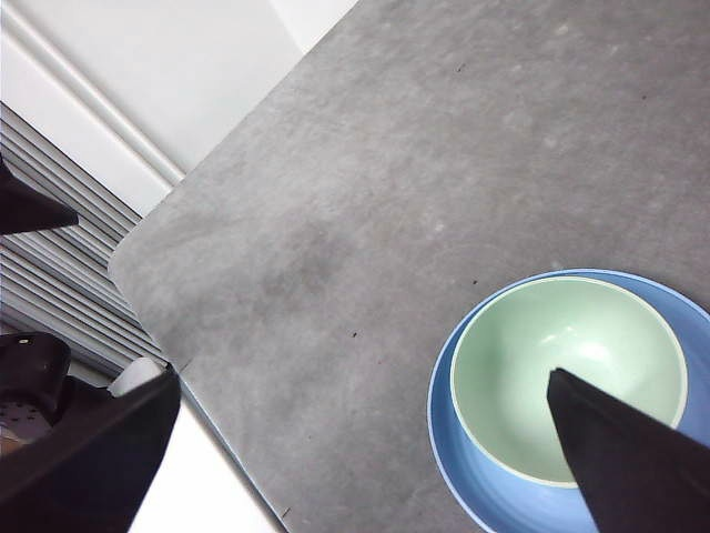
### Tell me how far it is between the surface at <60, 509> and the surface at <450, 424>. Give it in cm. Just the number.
31.3

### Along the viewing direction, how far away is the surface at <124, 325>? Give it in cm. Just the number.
141.8

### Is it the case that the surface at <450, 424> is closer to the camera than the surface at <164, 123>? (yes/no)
yes

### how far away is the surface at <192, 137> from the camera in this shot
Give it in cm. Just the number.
147.6

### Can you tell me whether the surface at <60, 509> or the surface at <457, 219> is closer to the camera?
surface at <60, 509>

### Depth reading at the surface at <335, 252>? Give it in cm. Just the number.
55.1

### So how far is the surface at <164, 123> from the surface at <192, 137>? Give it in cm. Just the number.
8.3

